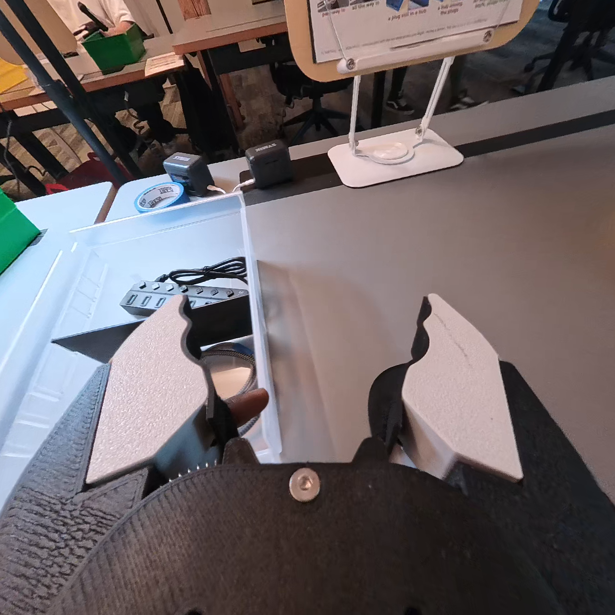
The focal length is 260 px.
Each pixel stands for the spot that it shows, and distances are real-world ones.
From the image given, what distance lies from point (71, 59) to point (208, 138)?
784 mm

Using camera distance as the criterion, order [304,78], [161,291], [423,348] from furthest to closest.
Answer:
1. [304,78]
2. [161,291]
3. [423,348]

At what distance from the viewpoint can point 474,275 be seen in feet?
1.068

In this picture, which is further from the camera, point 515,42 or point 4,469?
point 515,42

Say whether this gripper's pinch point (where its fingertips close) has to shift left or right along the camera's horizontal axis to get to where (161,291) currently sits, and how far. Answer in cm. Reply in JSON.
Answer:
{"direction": "left", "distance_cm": 19.4}

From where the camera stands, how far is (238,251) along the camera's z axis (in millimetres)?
378

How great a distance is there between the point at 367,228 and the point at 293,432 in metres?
0.305

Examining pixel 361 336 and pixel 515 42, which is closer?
pixel 361 336

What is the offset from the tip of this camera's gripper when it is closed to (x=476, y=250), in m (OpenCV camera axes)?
(0.228, -0.068, 0.205)

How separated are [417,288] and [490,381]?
268 mm

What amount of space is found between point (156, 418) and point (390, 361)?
24.7 cm

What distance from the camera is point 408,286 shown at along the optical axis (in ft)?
1.078

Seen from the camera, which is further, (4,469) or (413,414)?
(4,469)

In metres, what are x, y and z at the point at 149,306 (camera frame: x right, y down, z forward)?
(-0.203, -0.001, 0.331)

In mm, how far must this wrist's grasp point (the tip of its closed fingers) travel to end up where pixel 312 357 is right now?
161

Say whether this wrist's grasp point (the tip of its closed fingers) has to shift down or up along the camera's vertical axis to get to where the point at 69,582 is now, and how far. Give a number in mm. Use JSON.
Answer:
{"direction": "down", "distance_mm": 52}

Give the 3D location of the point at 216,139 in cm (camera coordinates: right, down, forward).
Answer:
(-66.6, -123.0, 189.3)

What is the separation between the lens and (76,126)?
0.541m

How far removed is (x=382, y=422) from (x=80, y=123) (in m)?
0.792

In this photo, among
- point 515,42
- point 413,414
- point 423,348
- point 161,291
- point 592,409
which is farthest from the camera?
point 515,42

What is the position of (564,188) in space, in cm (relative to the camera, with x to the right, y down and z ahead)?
(39.4, -18.2, 39.6)

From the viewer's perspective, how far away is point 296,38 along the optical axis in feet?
1.135

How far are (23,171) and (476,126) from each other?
253.8 cm

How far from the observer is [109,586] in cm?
3.8

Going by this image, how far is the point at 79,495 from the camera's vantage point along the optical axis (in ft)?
0.169

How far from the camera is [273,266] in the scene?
378 millimetres

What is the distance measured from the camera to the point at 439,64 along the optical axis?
8.824 ft
